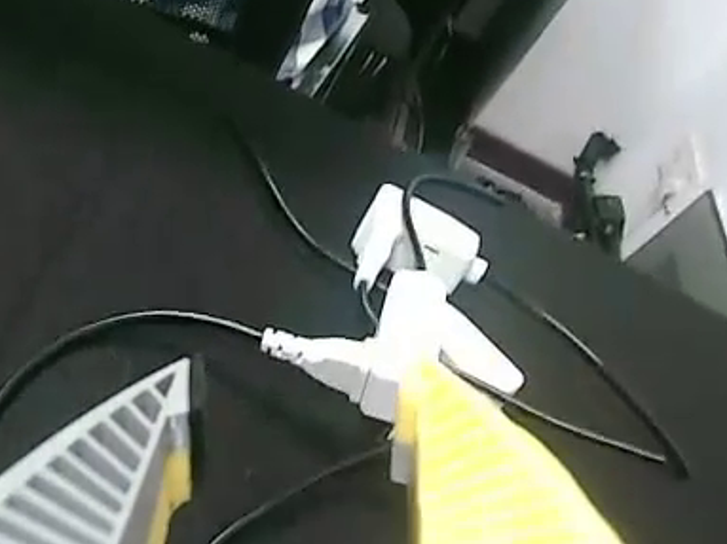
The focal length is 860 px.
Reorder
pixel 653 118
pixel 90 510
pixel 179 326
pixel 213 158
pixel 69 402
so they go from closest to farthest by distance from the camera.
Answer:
pixel 90 510, pixel 69 402, pixel 179 326, pixel 213 158, pixel 653 118

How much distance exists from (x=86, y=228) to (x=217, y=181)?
2.76 inches

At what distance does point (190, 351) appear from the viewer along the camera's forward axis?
30.3cm

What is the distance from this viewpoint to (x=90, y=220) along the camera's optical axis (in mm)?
319

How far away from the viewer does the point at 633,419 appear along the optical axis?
40.3 cm

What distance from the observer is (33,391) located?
0.263 m

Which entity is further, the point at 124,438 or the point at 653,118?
the point at 653,118

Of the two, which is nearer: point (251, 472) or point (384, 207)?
point (251, 472)

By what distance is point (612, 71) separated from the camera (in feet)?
4.838

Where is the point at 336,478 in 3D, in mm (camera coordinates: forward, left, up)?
(301, 9, -71)

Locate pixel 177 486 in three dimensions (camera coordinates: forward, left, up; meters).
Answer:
(0.112, 0.024, -0.028)

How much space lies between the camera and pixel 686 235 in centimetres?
134.4

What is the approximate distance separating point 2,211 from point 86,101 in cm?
7.9

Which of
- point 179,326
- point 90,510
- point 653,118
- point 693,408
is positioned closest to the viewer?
point 90,510

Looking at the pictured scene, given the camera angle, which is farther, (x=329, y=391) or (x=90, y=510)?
(x=329, y=391)

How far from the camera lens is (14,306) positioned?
27.9cm

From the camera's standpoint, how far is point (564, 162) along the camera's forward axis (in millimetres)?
1591

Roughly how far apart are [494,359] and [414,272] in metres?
0.048

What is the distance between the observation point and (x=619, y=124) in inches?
59.65

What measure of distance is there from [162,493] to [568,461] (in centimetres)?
28.4

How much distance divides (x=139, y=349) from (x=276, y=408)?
53 mm

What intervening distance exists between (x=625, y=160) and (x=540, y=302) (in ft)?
3.965

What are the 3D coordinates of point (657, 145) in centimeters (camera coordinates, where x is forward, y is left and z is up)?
(148.6, -47.6, 21.0)
